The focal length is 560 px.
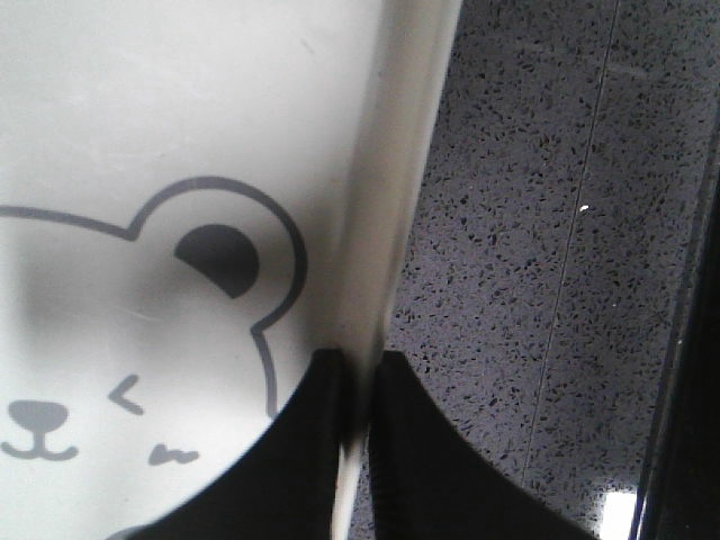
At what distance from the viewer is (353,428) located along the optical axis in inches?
4.57

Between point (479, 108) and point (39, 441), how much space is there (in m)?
0.193

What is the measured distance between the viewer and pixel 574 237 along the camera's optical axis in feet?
0.793

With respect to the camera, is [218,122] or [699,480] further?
[699,480]

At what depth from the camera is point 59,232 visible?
0.116 m

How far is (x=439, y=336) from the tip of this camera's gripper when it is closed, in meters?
0.123

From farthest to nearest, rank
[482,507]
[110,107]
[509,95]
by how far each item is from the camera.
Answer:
1. [509,95]
2. [110,107]
3. [482,507]

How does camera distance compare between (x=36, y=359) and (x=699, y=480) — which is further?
(x=699, y=480)

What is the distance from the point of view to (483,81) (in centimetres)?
23.5

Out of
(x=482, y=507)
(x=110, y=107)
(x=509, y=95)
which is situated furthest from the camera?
(x=509, y=95)

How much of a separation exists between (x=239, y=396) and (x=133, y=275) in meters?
0.036

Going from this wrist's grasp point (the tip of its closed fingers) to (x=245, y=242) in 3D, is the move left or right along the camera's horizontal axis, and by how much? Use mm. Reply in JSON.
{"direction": "left", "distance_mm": 25}

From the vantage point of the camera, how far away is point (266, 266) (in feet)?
0.404

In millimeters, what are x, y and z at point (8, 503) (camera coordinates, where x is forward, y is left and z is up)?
(131, 83, -60)

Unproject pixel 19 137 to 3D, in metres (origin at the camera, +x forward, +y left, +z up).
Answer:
(0.115, 0.070, 0.023)

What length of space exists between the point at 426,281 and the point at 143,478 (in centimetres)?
13.7

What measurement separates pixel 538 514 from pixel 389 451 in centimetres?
2.3

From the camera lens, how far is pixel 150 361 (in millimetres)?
125

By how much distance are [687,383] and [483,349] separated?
0.093m

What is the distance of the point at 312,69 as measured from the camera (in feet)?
0.389

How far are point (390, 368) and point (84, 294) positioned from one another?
0.067 meters

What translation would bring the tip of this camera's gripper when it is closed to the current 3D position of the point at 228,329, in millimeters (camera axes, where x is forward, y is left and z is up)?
(5, 30, 12)

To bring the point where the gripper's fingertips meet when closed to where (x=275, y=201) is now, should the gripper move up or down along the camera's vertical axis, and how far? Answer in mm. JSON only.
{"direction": "up", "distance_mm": 40}

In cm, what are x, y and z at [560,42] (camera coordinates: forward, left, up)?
(23.7, -8.4, 8.7)

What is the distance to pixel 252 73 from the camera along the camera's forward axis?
4.62 inches

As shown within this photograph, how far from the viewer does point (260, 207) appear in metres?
0.120

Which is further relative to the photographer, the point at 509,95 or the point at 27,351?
the point at 509,95
